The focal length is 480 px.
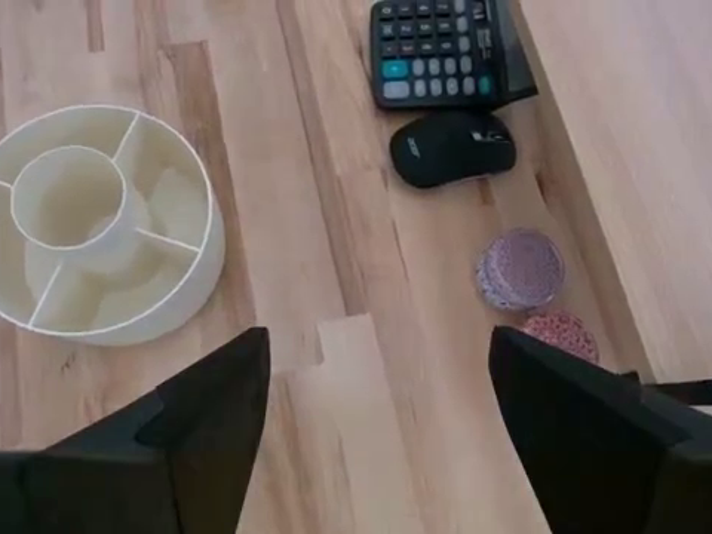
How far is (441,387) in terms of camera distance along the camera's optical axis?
0.37 meters

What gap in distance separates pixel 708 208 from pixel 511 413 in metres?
0.23

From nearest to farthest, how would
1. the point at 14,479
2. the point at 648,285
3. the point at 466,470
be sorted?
the point at 14,479 < the point at 648,285 < the point at 466,470

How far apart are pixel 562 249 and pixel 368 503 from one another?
0.848 ft

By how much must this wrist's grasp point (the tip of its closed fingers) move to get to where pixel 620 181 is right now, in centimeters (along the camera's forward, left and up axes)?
(15.2, -13.5, 6.5)

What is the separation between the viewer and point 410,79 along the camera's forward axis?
1.422 ft

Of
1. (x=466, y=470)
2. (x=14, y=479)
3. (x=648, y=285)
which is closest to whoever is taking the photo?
(x=14, y=479)

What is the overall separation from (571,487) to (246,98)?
1.373ft

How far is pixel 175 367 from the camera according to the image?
352 millimetres

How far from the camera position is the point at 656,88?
279 mm

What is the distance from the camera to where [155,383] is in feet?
1.14

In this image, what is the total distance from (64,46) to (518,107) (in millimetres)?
419

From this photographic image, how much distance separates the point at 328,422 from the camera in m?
0.35

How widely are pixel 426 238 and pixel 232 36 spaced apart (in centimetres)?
26.4

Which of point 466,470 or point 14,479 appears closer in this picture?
point 14,479

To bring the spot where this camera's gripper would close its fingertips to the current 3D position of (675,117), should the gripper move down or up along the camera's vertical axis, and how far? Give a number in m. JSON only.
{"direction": "up", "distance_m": 0.102}

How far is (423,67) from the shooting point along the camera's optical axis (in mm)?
434

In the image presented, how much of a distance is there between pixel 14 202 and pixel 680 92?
0.38 meters

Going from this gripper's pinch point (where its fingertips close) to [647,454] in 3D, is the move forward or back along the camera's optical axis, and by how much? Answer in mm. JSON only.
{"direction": "back", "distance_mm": 48}

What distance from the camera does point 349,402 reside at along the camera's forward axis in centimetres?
35.6

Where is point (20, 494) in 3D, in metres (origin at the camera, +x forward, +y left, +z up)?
(0.033, 0.024, -0.016)

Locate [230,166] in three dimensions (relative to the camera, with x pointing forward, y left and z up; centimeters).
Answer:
(40.6, 10.7, 8.5)

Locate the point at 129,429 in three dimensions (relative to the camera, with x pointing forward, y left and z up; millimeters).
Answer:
(60, 29, -21)

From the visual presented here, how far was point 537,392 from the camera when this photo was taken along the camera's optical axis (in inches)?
3.41

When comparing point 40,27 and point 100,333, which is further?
point 40,27

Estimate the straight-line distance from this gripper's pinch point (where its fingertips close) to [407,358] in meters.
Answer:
0.27
